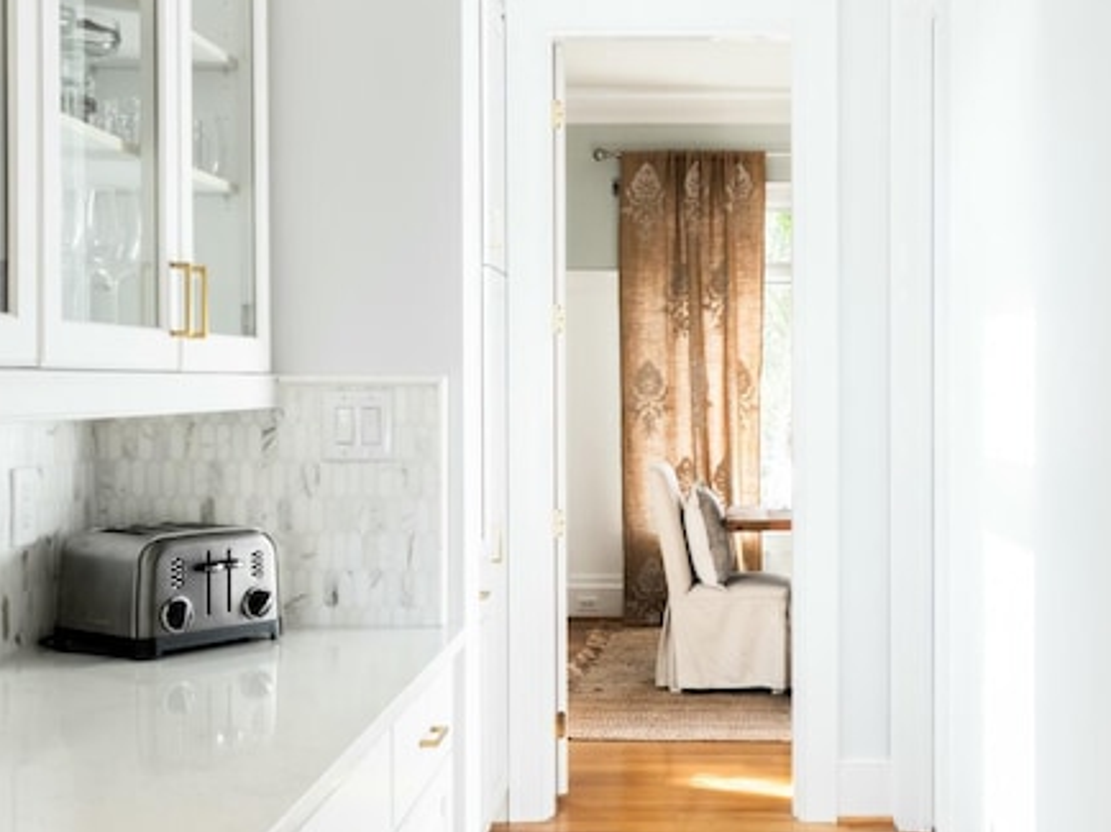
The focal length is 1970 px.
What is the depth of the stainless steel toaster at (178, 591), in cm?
278.1
